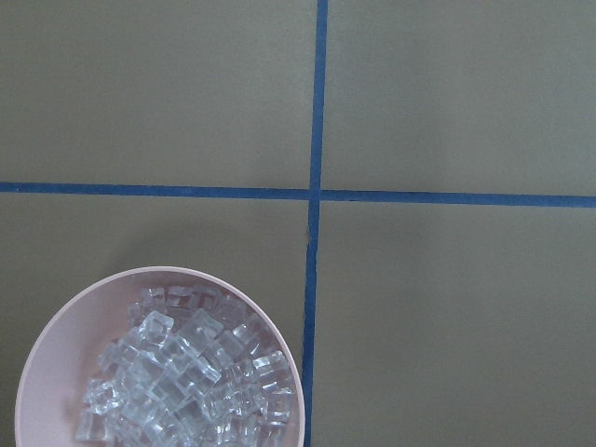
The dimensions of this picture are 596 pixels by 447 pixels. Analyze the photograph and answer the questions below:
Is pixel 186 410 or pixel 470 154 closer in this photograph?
pixel 186 410

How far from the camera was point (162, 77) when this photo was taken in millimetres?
424

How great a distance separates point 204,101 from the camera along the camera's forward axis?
16.48 inches

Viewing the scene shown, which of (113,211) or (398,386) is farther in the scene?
(113,211)

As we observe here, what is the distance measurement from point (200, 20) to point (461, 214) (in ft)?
1.034

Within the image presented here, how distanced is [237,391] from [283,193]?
0.579ft

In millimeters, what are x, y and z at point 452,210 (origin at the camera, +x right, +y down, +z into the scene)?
(139, -10, 391)

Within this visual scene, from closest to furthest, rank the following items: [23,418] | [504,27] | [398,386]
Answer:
[23,418]
[398,386]
[504,27]

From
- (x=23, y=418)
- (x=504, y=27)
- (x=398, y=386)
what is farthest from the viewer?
(x=504, y=27)

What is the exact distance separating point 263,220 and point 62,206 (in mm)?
196

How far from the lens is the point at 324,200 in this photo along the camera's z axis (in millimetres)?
400

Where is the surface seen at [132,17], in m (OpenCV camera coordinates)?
(-0.168, -0.207, 0.434)

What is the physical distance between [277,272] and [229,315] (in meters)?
0.074

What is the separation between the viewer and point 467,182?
0.393 meters

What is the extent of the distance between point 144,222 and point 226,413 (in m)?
0.190

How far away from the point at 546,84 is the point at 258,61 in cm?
27.1

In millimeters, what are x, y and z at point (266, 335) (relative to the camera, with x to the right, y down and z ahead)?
(-25, 86, 328)

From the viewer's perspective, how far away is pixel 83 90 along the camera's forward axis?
429 millimetres

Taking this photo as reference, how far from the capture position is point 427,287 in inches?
15.18

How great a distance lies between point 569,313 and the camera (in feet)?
1.231

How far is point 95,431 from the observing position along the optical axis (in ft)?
1.115

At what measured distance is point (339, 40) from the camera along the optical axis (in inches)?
16.38

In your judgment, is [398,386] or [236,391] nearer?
[236,391]
